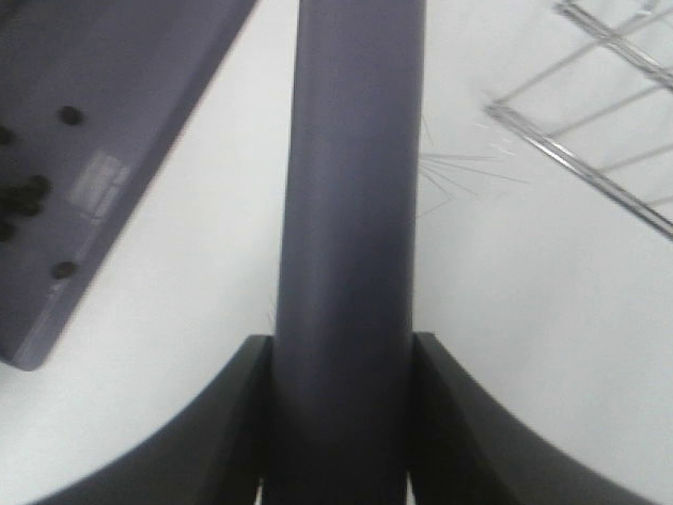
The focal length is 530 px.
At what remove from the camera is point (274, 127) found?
0.269 m

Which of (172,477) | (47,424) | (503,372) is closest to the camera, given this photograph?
(172,477)

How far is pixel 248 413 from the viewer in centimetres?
8.8

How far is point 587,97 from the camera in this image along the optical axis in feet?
1.016

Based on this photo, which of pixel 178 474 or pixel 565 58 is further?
pixel 565 58

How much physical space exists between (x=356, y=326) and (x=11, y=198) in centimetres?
20.5

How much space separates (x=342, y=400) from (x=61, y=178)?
20.0 centimetres

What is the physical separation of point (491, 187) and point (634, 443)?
16.6 cm

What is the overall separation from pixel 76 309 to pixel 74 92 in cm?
10.0

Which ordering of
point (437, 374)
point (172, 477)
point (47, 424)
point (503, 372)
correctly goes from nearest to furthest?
point (172, 477), point (437, 374), point (47, 424), point (503, 372)

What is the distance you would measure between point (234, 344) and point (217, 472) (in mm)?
197

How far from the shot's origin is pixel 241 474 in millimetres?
82

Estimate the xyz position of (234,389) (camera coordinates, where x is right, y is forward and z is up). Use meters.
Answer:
(-0.017, 0.091, -0.023)

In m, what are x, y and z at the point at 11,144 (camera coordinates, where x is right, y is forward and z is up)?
(-0.145, 0.240, 0.048)

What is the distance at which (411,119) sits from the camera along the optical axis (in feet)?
0.365

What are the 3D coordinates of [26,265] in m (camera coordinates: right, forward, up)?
(-0.137, 0.240, -0.006)

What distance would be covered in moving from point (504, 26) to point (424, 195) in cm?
10.9

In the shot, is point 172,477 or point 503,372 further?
point 503,372

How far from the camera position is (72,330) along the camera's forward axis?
24.6cm

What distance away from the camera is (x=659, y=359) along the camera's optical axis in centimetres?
31.5

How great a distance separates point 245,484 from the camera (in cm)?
8.6

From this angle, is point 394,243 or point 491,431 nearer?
point 491,431

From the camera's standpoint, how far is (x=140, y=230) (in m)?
0.253
